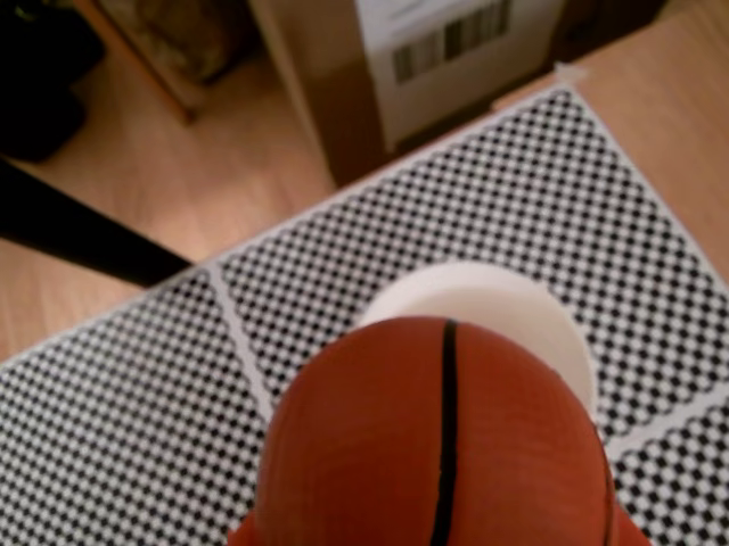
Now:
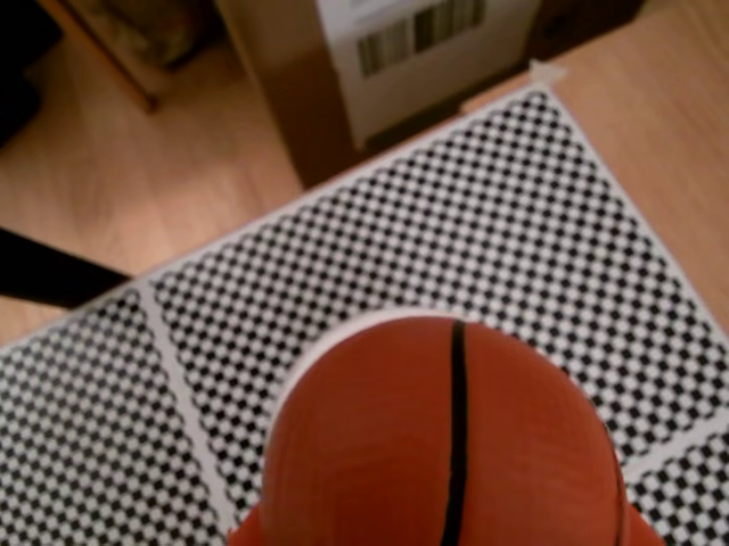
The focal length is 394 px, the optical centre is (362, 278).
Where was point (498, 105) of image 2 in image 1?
[526, 103]
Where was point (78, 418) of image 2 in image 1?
[155, 381]
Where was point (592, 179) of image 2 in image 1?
[614, 167]
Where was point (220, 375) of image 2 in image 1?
[280, 343]
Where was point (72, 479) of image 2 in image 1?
[150, 435]
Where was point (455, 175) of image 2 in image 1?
[487, 166]
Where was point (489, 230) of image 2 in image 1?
[519, 213]
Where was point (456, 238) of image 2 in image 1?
[489, 220]
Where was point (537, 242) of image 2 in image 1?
[563, 222]
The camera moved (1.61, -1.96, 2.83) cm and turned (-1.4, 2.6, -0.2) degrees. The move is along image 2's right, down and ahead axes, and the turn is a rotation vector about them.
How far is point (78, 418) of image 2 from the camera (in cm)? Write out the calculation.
Match in image 1: (155, 381)
Lens distortion: small
Without the rotation = (155, 381) rotated by (1.4, -2.6, 0.2) degrees = (133, 372)
Parallax in x = 133 − 78 = 55 px
Pixels from centre = 133 − 362 = -229 px
Depth = (focal length × move right − pixels from centre × move ahead) ÷ parallax = (394 × 1.61 − (-229) × 2.83) ÷ 55 = (634.34 − (-648.07)) ÷ 55 = 1282.41 ÷ 55 = 23.3 cm
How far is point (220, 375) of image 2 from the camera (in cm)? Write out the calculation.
Match in image 1: (280, 343)
Lens distortion: small
Without the rotation = (280, 343) rotated by (1.4, -2.6, 0.2) degrees = (261, 333)
Parallax in y = 333 − 375 = -42 px
Pixels from centre = 333 − 278 = 55 px
Depth = (focal length × move down − pixels from centre × move ahead) ÷ parallax = (394 × (-1.96) − 55 × 2.83) ÷ (-42) = (-772.24 − 155.65) ÷ (-42) = -927.89 ÷ (-42) = 22.1 cm
